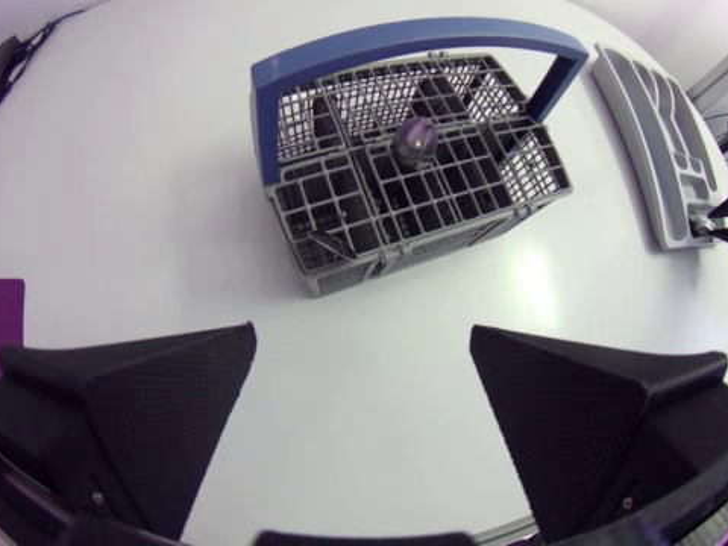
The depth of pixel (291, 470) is 28 cm.
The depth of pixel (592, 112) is 41 cm.
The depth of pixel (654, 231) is 37 cm.
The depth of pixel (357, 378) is 30 cm.
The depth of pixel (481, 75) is 25 cm.
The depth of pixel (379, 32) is 12 cm.
